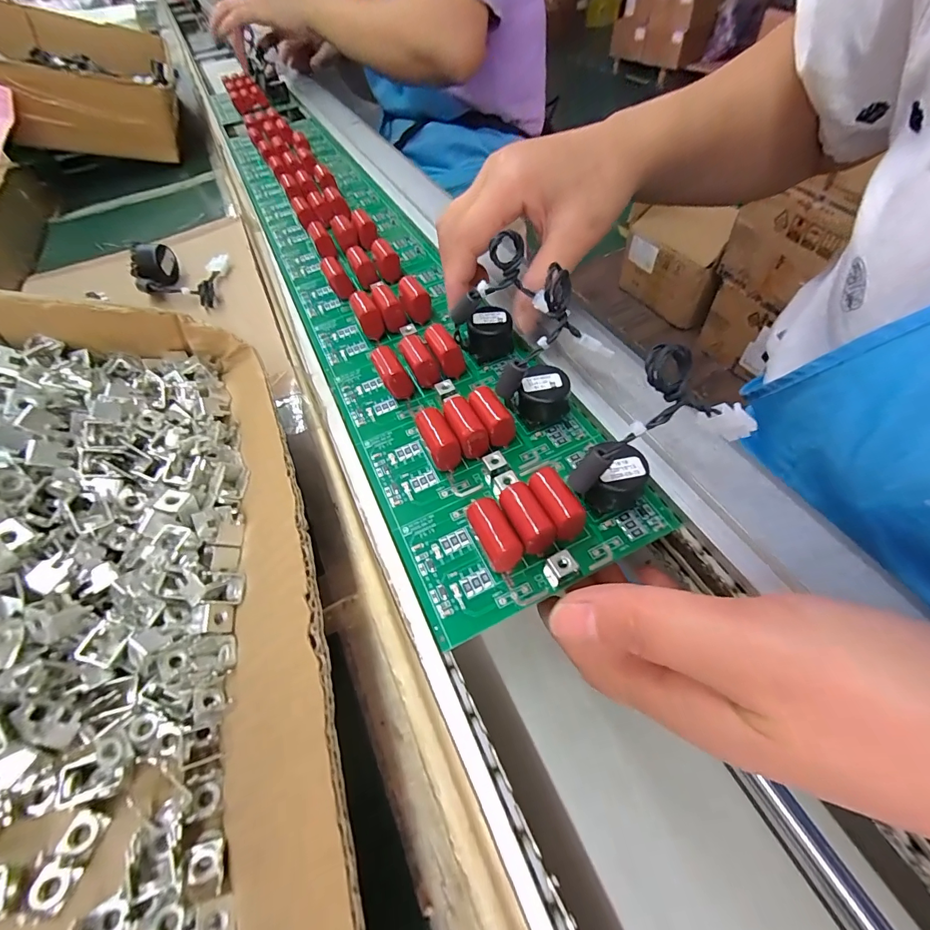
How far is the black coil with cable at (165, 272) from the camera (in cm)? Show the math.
Opposite edges: (130, 253), (229, 271)
Physical size ≈ 7.7 cm
Apparent size = sqrt((229 - 130)^2 + (271 - 253)^2) = 101 px
Focal length ≈ 420 px
Distance = focal length * physical size / apparent size = 420 * 7.7 / 101 = 32.0 cm
